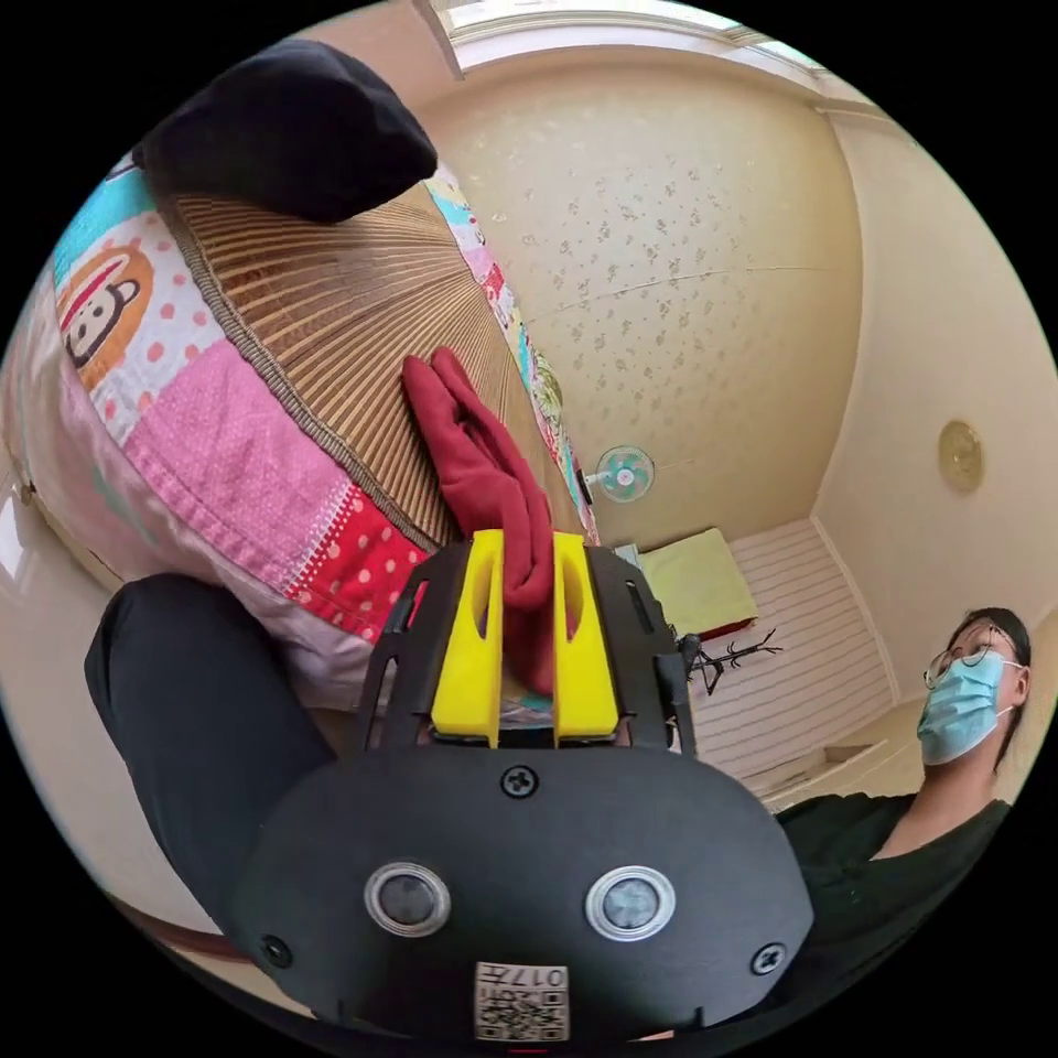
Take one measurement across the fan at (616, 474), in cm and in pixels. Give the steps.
Real size ≈ 45.8 cm
Endpoints: (591, 474), (654, 474)
Size in pixels = 654 − 591 = 63 px
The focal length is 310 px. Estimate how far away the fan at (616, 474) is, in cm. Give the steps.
Depth = focal length × real size ÷ size in pixels = 310 × 45.8 ÷ 63 = 225.4 cm
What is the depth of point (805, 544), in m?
2.917
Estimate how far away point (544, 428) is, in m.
1.410
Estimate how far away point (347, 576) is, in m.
0.188
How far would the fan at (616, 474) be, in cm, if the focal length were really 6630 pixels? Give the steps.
Depth = focal length × real size ÷ size in pixels = 6630 × 45.8 ÷ 63 = 4819.9 cm
